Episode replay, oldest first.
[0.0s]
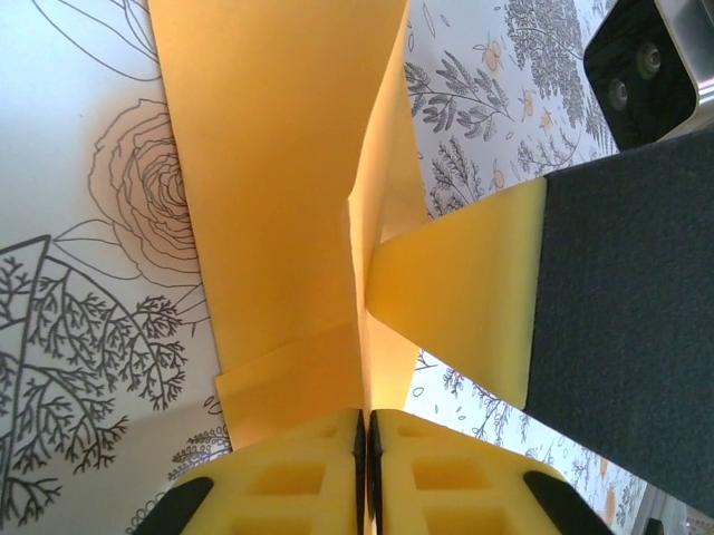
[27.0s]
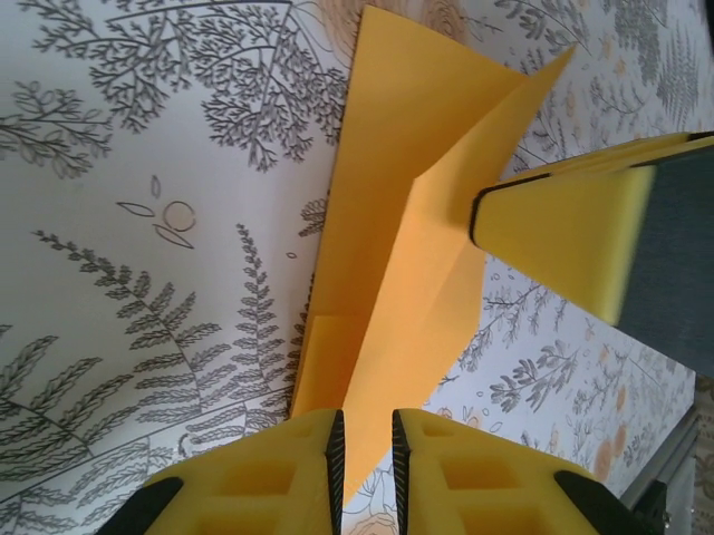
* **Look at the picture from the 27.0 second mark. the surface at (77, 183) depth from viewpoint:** 0.09 metres
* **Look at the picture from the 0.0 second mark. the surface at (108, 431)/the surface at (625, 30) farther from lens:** the surface at (625, 30)
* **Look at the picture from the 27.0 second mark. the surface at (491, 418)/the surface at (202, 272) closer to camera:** the surface at (202, 272)
